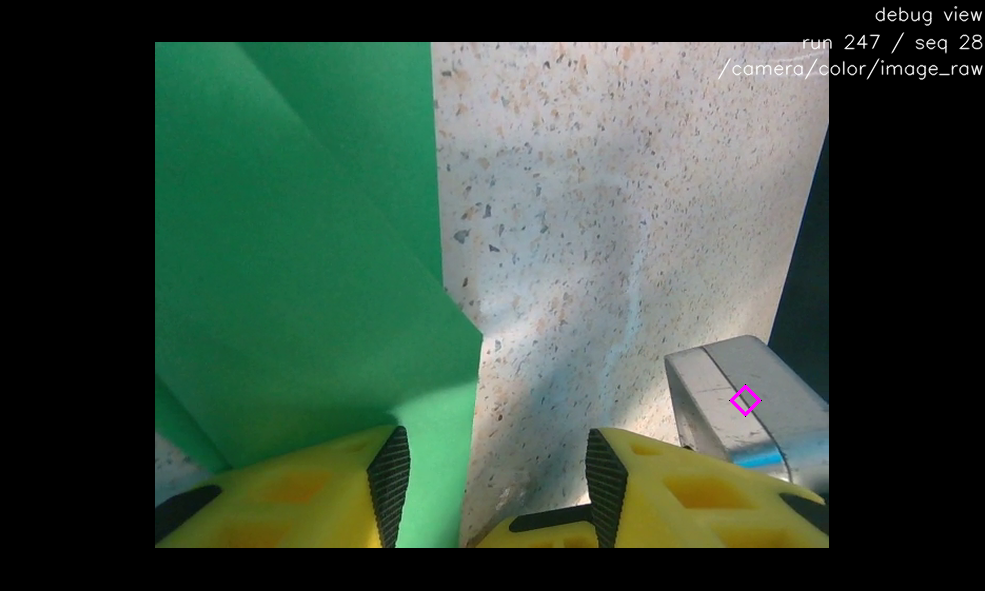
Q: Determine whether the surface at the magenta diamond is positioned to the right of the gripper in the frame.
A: Yes
